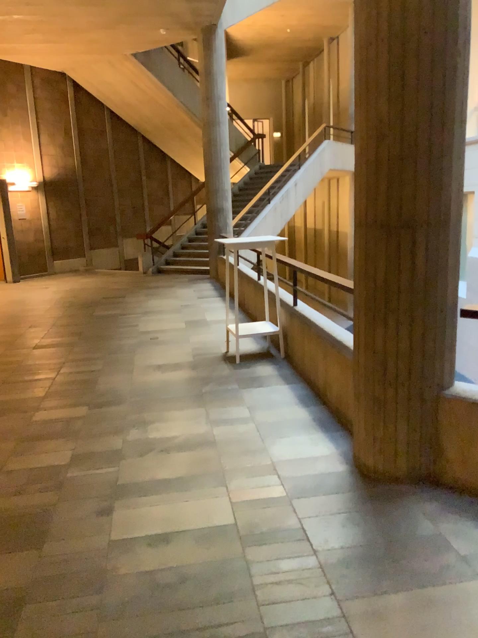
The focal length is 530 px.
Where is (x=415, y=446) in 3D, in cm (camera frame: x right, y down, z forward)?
(95, 71, 280)

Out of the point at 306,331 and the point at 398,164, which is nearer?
the point at 398,164

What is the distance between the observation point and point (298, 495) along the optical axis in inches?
109

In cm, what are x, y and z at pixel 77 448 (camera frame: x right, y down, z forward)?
(-104, 88, 339)

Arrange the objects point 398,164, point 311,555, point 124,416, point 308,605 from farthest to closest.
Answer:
point 124,416
point 398,164
point 311,555
point 308,605

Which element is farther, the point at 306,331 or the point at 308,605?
the point at 306,331

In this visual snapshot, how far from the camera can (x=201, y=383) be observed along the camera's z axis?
14.8 feet

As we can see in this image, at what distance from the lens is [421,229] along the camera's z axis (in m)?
2.57

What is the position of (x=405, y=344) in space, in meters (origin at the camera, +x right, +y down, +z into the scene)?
(0.86, 0.16, 2.69)

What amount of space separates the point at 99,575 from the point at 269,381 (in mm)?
2542

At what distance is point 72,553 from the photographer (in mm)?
2361

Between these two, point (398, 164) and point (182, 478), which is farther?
point (182, 478)

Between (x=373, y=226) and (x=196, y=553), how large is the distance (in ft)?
5.76

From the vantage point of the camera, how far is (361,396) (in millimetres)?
2949

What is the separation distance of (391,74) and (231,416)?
2.43m

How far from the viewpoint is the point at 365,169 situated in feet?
8.68

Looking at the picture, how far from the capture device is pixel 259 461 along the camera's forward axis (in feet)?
10.3

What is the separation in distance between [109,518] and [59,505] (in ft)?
1.04

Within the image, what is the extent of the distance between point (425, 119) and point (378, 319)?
3.23 ft

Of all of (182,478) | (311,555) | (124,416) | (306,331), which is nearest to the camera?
(311,555)

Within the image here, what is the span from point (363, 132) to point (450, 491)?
1898 millimetres

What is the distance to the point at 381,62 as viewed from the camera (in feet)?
8.20

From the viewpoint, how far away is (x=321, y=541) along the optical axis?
2.38 metres
